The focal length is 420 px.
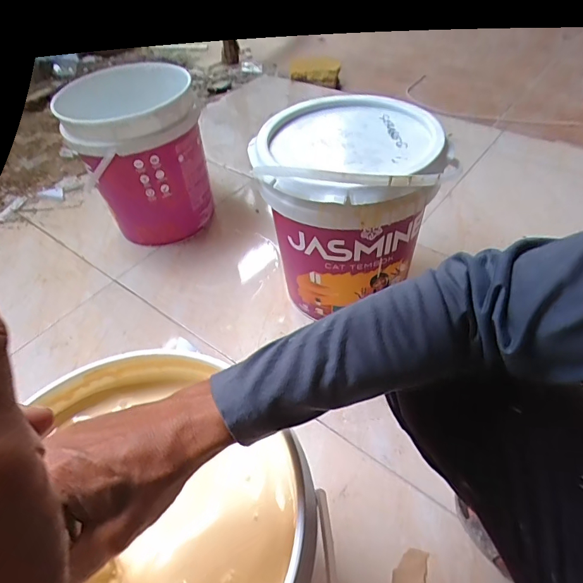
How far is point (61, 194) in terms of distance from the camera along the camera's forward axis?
4.276 ft

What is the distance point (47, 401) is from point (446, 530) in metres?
0.543

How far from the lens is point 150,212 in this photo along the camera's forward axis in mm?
983

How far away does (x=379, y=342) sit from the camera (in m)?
0.297

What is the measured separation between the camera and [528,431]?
354mm

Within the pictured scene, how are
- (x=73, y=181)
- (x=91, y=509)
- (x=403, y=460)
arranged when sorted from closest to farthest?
(x=91, y=509) → (x=403, y=460) → (x=73, y=181)

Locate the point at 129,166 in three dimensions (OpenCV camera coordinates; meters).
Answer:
(-0.345, -0.266, 0.889)

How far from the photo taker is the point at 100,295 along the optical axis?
96.3 centimetres

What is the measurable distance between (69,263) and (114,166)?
1.054ft

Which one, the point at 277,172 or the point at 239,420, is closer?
the point at 239,420

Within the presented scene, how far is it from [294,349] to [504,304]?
0.148 metres

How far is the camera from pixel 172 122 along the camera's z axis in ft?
2.887

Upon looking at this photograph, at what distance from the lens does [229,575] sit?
0.333 m

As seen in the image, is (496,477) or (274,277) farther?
(274,277)

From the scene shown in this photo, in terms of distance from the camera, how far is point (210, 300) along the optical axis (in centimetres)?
91.2

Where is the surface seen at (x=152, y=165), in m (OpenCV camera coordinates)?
(-0.300, -0.272, 0.904)

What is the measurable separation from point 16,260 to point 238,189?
2.108ft

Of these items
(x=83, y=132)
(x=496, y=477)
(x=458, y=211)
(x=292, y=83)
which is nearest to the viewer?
(x=496, y=477)

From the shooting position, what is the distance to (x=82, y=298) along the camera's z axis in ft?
3.149

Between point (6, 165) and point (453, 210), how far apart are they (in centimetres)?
146.7

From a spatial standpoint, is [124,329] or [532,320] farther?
[124,329]

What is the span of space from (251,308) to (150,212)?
346 mm

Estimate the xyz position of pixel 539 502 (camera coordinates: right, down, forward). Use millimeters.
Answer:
(210, 179, 354)
